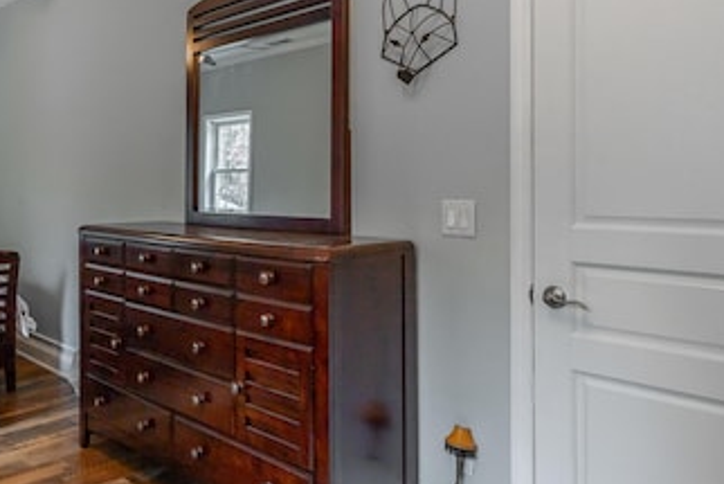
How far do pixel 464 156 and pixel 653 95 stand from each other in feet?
1.78

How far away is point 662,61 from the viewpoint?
179cm

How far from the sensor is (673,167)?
180 centimetres

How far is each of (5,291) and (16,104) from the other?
159 centimetres

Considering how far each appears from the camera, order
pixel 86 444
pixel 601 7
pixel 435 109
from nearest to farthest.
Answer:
1. pixel 601 7
2. pixel 435 109
3. pixel 86 444

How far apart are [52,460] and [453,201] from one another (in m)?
2.06

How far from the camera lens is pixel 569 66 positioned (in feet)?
6.28

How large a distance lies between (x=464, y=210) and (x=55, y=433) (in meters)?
2.28

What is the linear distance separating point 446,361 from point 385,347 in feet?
0.70

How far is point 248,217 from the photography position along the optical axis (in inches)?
108

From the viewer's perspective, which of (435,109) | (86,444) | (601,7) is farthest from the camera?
(86,444)

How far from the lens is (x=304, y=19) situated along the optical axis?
2489 mm

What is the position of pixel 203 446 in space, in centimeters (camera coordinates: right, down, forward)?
(-58, 72, 234)

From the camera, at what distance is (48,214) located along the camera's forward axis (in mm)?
4082

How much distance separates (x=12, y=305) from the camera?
357cm

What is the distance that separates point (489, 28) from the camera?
80.3 inches

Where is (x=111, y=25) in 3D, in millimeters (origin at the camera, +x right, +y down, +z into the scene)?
(-1430, -1229, 3459)

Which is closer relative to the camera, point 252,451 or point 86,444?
point 252,451

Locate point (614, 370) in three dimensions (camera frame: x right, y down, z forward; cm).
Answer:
(65, 33, 193)

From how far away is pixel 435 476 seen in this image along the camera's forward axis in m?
2.30

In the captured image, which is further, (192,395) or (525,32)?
(192,395)

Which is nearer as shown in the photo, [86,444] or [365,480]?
[365,480]

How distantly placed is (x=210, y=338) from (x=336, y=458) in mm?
601
